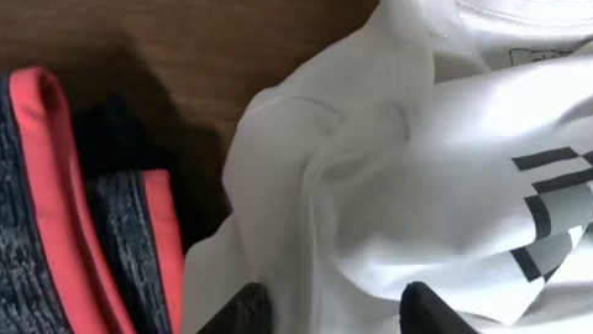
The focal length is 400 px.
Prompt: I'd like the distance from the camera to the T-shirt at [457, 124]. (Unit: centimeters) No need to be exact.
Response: 15 centimetres.

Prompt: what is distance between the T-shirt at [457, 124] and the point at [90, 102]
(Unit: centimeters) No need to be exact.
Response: 17 centimetres.

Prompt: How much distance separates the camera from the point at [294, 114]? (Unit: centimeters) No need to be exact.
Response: 15 centimetres.

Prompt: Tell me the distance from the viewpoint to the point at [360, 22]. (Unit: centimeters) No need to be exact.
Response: 20 centimetres.

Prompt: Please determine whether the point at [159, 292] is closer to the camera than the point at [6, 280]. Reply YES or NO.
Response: NO.

